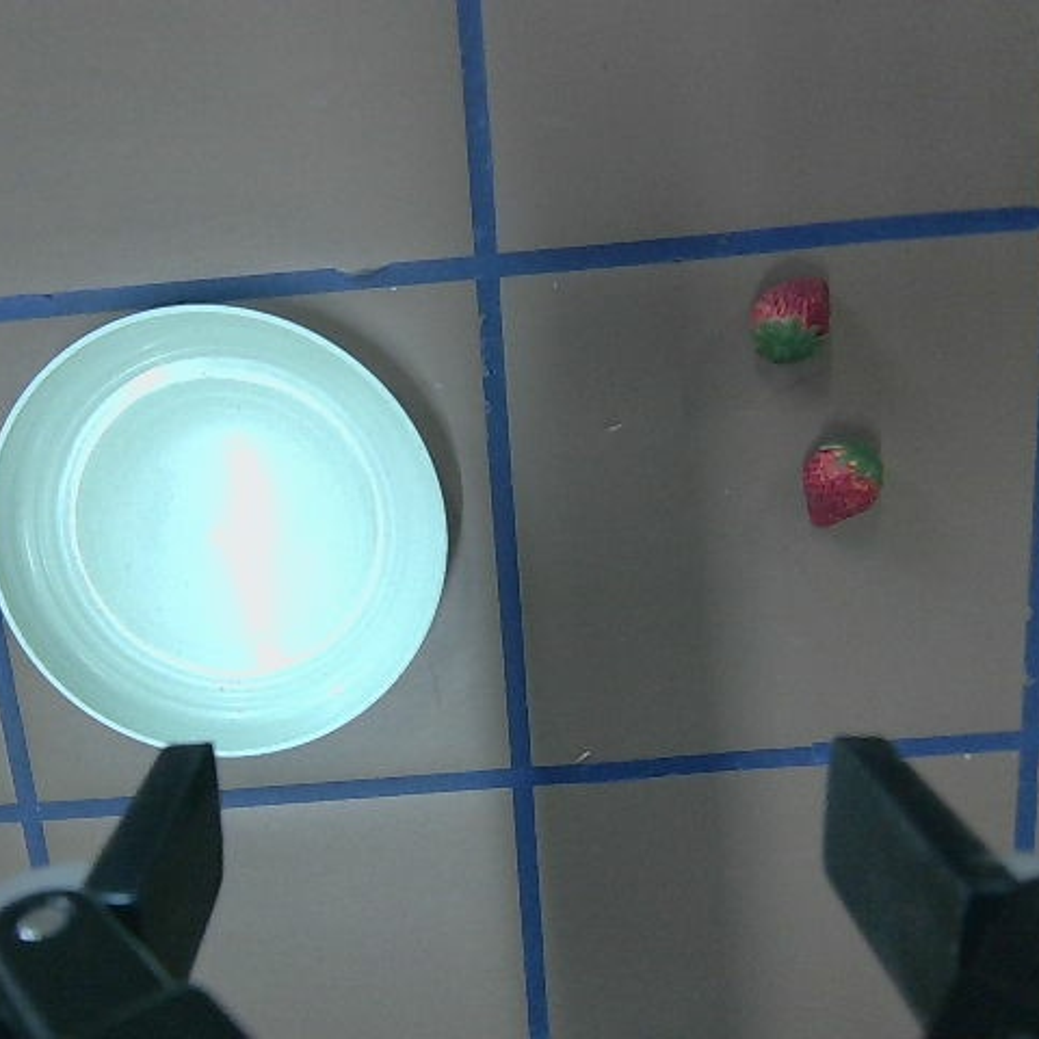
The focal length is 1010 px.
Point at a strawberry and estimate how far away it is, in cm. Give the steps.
Pixel: (793, 308)
Endpoints: (790, 282), (790, 360)
Size in the image = 360 - 282 = 78 px
Physical size ~ 3.1 cm
Depth = focal length * physical size / size in the image = 1010 * 3.1 / 78 = 40.1 cm
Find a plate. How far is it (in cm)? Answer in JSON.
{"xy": [217, 507], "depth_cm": 44.6}
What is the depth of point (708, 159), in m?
0.416
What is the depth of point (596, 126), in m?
0.414
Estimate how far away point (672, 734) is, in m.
0.476
